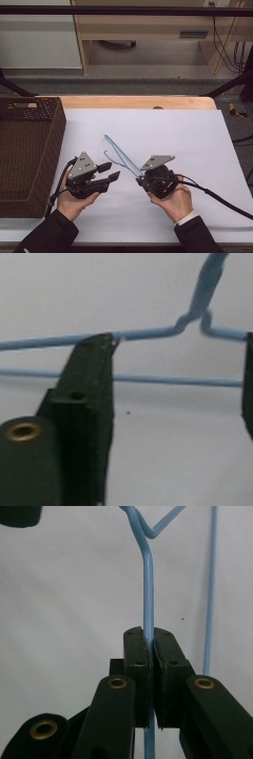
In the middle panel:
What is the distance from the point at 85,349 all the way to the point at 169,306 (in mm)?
229

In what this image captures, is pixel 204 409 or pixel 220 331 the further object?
pixel 220 331

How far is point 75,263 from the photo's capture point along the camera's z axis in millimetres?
352

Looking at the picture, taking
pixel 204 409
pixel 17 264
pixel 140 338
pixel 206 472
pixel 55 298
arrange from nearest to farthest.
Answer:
pixel 206 472
pixel 204 409
pixel 140 338
pixel 55 298
pixel 17 264

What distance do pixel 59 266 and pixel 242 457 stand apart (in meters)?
0.224

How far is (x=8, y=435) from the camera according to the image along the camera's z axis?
7.2 centimetres

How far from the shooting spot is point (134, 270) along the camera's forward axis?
34.7cm

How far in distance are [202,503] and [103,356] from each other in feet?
0.466

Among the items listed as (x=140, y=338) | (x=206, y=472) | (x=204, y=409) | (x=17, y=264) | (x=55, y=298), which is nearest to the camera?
(x=206, y=472)

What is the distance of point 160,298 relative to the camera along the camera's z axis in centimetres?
32.3

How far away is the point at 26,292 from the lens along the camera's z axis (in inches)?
12.60

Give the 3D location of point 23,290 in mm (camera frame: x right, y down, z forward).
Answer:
(-84, -73, 321)

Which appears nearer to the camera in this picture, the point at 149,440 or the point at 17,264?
the point at 149,440

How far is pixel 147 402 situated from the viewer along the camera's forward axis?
0.251 meters

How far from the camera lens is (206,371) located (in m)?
0.270

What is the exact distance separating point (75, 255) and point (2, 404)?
174 mm

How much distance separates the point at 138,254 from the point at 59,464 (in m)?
0.324

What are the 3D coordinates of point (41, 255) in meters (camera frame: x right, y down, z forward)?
(-0.078, -0.113, 0.357)

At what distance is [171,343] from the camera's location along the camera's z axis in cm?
28.7

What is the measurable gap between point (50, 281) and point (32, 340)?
0.074m

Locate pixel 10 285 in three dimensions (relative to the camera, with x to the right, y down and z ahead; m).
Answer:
(-0.096, -0.078, 0.325)

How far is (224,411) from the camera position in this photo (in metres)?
0.248
